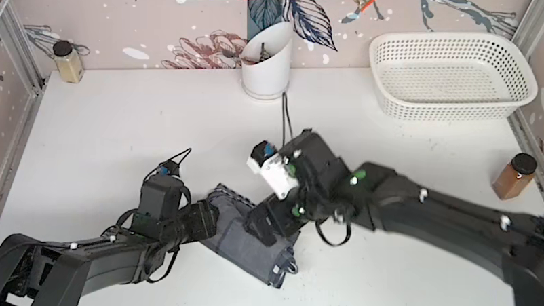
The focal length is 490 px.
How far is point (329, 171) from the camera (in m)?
0.682
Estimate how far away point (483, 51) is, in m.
1.232
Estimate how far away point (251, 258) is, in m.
0.860
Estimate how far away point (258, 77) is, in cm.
112.4
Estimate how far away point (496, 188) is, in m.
1.011
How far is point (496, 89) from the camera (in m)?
1.203
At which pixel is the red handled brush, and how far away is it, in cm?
(354, 16), 117.8 cm
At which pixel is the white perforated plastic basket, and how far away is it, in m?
(420, 76), 1.231 m
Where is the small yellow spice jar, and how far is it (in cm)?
(68, 60), 118.3 cm
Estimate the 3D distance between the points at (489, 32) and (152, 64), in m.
0.839
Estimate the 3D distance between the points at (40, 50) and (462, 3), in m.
1.025
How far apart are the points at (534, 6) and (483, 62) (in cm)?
17.8
